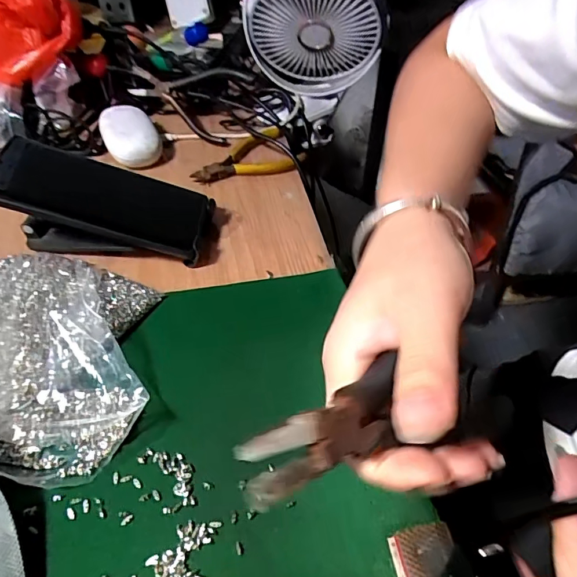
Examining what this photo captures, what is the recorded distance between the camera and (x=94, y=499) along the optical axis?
25.7cm

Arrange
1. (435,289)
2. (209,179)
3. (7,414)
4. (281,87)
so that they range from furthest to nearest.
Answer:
(281,87)
(209,179)
(7,414)
(435,289)

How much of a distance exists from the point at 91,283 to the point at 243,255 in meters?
0.12

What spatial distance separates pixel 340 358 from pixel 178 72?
1.755 ft

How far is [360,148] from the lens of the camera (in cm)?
153.3

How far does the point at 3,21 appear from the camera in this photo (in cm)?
49.4

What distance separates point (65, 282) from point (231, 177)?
202 mm

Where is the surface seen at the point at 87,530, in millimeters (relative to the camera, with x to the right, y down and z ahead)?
(-109, 131, 247)

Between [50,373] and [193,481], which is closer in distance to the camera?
[193,481]

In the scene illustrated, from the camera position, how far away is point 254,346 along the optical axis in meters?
0.32

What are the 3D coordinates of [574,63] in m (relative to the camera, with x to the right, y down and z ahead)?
(0.148, -0.117, 0.236)

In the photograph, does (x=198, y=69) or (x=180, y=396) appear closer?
(x=180, y=396)

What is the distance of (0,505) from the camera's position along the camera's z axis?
23.7 centimetres

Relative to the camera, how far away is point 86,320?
30.8 cm

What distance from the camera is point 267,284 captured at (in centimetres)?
36.7

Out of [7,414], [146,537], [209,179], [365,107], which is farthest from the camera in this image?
[365,107]

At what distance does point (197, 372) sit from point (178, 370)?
13 millimetres

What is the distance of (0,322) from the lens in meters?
0.31

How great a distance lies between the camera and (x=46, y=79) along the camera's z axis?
506 millimetres

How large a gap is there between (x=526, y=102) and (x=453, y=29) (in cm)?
7.2

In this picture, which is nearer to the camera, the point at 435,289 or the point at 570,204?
the point at 435,289

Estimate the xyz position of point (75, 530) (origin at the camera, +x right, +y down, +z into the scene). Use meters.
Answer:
(-0.115, 0.131, 0.247)

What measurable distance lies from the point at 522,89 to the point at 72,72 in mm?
462
